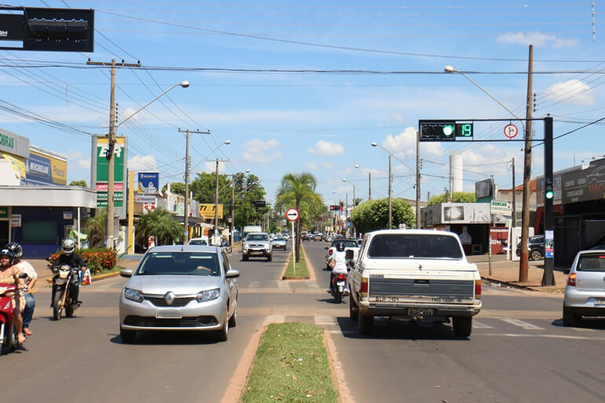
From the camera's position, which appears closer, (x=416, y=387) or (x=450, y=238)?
(x=416, y=387)

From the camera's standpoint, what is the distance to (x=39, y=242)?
4300 centimetres

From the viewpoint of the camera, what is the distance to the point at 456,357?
416 inches

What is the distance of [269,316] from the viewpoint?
16.1 metres

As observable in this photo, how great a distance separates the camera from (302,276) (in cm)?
2939

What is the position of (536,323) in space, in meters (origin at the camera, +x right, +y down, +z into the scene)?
(5.33, 2.78, 15.62)

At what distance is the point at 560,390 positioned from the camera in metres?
8.18

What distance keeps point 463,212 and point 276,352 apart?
172 ft

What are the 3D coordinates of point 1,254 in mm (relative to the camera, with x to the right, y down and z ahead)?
(-4456, 790, 10125)

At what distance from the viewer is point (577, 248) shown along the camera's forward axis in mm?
35188

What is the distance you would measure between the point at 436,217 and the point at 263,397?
58381mm

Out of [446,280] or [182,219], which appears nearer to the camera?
[446,280]

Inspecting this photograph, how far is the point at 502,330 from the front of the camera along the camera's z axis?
46.4 feet

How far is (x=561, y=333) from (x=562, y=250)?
24956 mm

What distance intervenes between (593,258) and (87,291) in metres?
16.5

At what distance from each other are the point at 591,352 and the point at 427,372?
3.67 m

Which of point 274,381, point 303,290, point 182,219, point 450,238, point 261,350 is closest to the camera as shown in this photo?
point 274,381

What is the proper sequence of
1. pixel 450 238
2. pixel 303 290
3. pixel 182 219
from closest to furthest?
1. pixel 450 238
2. pixel 303 290
3. pixel 182 219

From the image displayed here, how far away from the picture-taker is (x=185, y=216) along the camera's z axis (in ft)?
165

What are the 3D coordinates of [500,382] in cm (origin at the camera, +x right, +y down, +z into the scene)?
(249, 228, 863)

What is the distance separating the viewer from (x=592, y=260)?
14828mm

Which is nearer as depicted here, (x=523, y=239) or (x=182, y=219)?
(x=523, y=239)

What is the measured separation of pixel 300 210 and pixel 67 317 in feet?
108
